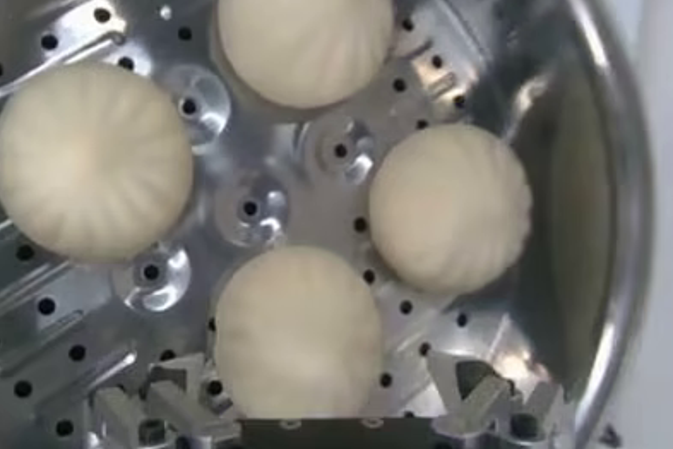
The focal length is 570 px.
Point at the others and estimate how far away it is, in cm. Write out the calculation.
Pixel: (95, 163)
Opposite edges: (55, 251), (129, 70)
Size in pixels = sqrt((129 - 55)**2 + (251 - 70)**2) = 196 px
Real size ~ 7.2 cm
Distance = focal length * real size / size in pixels = 570 * 7.2 / 196 = 20.9 cm
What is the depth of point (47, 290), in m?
0.23
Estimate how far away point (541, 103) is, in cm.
25.1
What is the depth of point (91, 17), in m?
0.23
